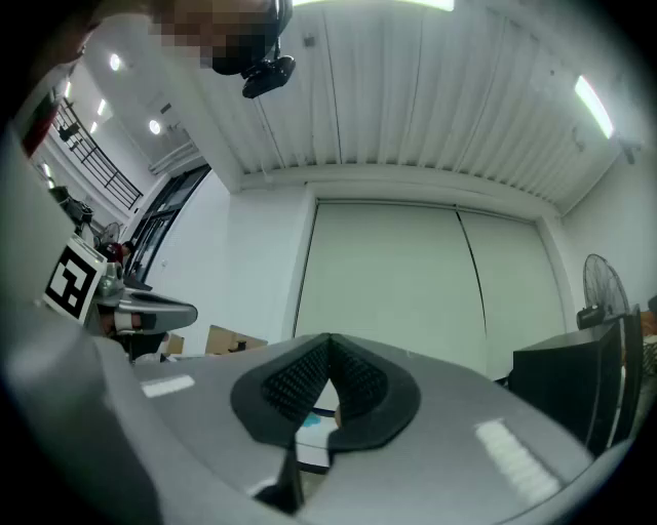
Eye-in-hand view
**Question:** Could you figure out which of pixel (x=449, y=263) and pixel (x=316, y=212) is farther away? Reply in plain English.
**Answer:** Pixel (x=316, y=212) lies farther out.

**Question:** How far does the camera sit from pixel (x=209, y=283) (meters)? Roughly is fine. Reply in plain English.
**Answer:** 1.3m, roughly.

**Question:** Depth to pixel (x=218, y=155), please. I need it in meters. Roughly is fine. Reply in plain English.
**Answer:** The depth is 1.4m.

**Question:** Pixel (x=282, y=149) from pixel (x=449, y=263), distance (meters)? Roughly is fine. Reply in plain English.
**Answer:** They're about 2.2m apart.

